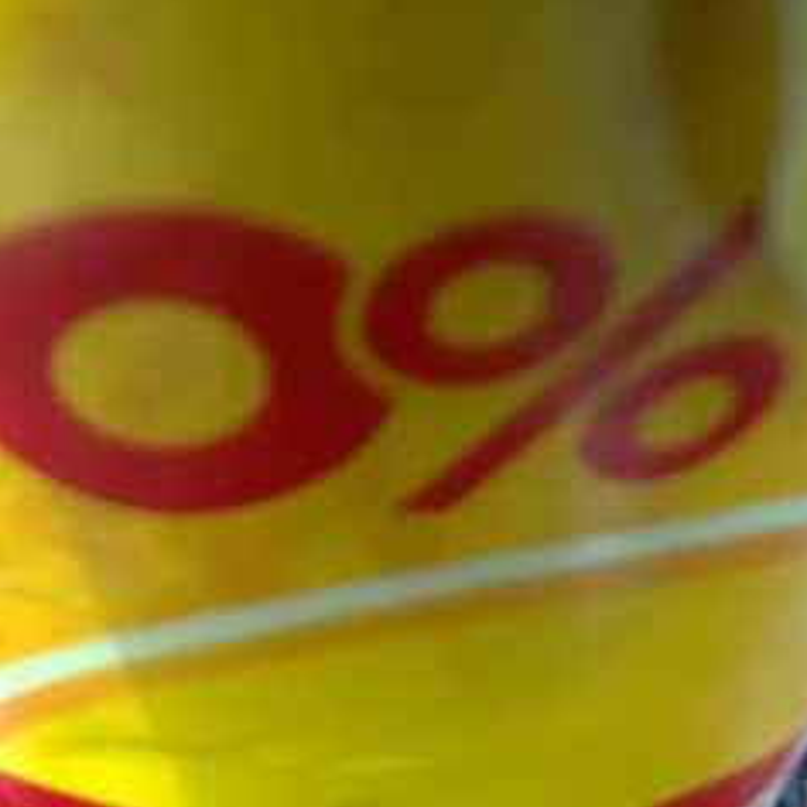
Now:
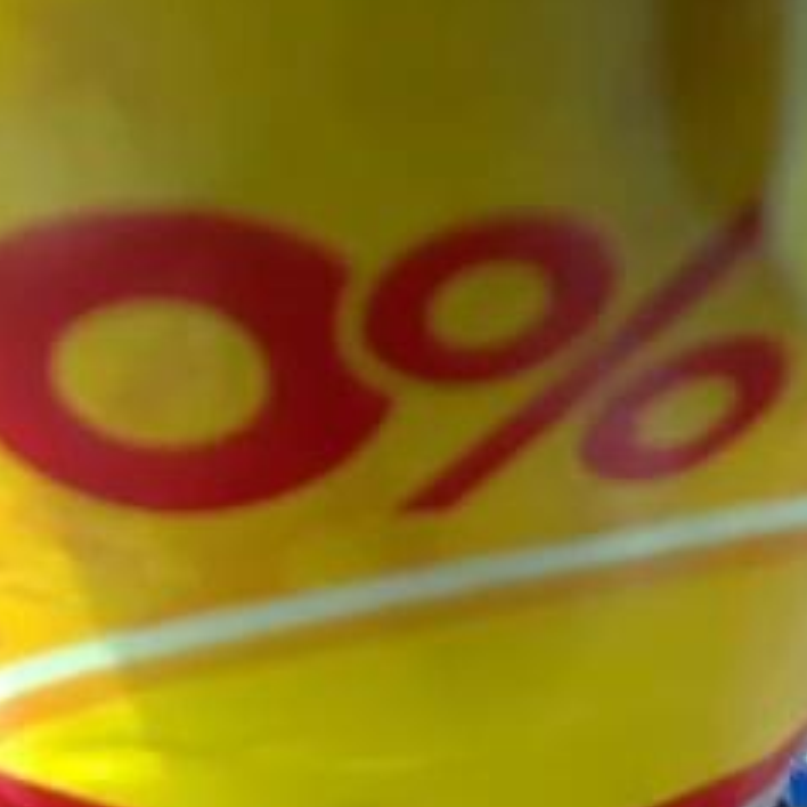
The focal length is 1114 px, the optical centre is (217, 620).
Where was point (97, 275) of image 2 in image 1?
on the gripper
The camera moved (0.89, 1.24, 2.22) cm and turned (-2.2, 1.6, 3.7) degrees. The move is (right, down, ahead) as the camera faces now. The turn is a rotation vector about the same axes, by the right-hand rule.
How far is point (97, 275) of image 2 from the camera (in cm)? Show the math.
Match in image 1: it moves with the camera, so can't triangulate
Depth ≈ 3.6 cm
